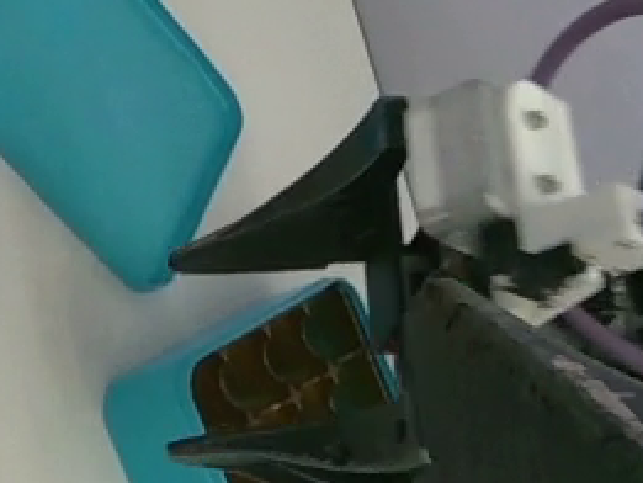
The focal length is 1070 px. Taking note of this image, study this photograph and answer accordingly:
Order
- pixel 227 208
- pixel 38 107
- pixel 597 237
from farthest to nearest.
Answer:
pixel 227 208
pixel 38 107
pixel 597 237

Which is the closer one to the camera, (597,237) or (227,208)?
(597,237)

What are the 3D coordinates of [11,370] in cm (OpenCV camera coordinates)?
(-15.1, 6.3, 50.5)

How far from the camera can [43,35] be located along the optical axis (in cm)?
59.0

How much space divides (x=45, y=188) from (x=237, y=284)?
15.6cm

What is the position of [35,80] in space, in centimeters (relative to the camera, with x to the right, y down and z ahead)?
(-15.9, -9.0, 57.4)

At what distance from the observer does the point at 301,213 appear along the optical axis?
39.1cm

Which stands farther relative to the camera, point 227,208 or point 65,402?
point 227,208

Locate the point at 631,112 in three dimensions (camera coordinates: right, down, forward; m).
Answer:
(0.237, -0.103, 0.888)

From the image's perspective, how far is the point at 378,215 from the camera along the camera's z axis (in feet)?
1.27

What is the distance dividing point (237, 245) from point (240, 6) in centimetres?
40.5

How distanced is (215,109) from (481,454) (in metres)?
0.59

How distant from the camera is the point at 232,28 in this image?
2.495ft

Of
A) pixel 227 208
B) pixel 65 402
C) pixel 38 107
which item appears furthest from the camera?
pixel 227 208

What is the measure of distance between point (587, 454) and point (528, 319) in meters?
0.21

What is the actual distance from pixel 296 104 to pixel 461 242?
1.692 feet

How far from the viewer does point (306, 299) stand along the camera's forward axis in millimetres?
626

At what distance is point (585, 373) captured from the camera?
113 mm

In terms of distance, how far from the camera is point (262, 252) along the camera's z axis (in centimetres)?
41.5

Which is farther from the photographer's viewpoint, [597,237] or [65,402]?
[65,402]

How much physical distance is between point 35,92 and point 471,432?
48.7 centimetres

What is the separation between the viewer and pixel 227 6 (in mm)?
766

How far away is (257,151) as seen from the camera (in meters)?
0.73
